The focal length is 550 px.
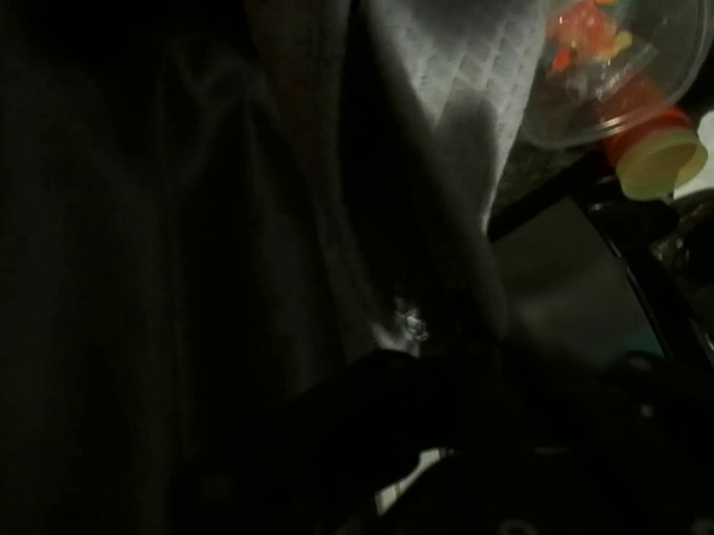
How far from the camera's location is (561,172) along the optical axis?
655 millimetres

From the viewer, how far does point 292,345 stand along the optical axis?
42.3cm

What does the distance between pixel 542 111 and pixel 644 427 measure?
1.517ft

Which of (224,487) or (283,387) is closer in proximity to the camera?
(224,487)

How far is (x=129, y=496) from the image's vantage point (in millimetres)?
379

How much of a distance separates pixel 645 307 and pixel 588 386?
1.692 feet

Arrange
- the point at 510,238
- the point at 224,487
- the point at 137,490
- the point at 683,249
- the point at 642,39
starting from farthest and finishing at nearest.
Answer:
the point at 683,249
the point at 510,238
the point at 642,39
the point at 137,490
the point at 224,487

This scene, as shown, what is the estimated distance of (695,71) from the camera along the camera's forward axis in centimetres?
44.1

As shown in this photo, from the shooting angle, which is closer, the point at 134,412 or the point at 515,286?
the point at 134,412

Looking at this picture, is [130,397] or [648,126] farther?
[648,126]

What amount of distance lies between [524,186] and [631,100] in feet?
0.658

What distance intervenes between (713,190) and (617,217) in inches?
6.43

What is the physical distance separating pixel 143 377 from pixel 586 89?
17.82 inches

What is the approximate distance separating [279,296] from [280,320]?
0.76 inches

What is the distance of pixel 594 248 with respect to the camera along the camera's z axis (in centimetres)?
63.0

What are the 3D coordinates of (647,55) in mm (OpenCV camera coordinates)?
(256, -187, 473)

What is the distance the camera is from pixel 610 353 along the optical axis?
58.7 centimetres

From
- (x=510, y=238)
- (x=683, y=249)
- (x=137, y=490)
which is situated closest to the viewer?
(x=137, y=490)

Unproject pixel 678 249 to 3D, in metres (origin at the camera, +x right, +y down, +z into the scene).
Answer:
(0.502, -0.029, 0.835)

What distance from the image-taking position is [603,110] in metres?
0.492

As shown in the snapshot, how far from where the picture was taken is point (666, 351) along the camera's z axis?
20.41 inches

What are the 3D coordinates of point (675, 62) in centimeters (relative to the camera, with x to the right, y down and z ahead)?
(26.9, -17.4, 45.2)

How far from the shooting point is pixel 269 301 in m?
0.434
